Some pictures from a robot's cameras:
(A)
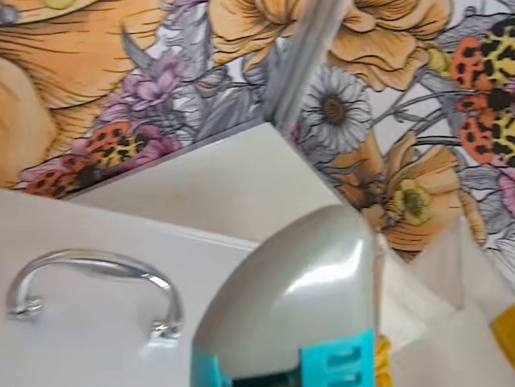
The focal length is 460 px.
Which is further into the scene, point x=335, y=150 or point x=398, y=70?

point x=335, y=150

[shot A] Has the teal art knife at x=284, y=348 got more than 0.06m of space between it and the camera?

yes

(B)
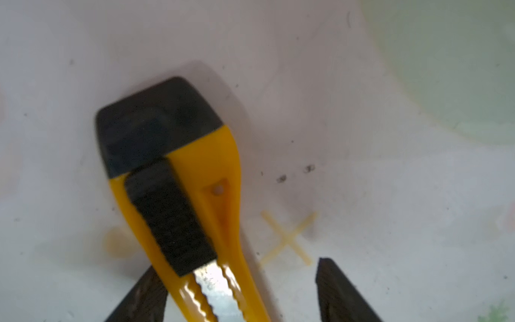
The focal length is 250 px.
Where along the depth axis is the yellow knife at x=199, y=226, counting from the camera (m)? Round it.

0.08

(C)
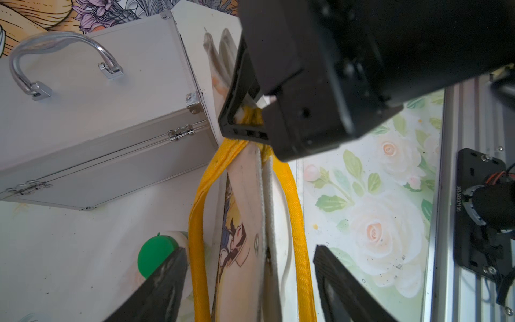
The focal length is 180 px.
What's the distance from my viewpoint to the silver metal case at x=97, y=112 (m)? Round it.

0.20

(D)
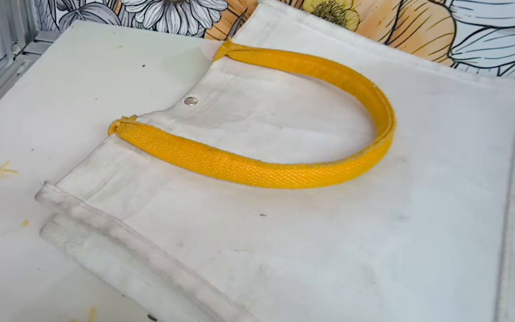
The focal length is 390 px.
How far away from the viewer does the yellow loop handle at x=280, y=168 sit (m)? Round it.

0.24

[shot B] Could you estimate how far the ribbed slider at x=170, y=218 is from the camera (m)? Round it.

0.07

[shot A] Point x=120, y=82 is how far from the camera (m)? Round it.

0.48

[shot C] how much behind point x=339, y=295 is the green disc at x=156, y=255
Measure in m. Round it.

0.12

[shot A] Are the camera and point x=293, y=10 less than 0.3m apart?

no

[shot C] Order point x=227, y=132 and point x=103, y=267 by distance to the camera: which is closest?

point x=227, y=132

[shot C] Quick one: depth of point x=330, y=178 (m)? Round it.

0.33

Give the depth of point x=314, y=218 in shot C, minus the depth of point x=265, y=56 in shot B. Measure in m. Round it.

0.22

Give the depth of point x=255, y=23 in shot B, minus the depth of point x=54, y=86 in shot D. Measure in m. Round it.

-0.25

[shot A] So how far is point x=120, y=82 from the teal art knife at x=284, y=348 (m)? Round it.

0.44

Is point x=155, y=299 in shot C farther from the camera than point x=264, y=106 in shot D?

no

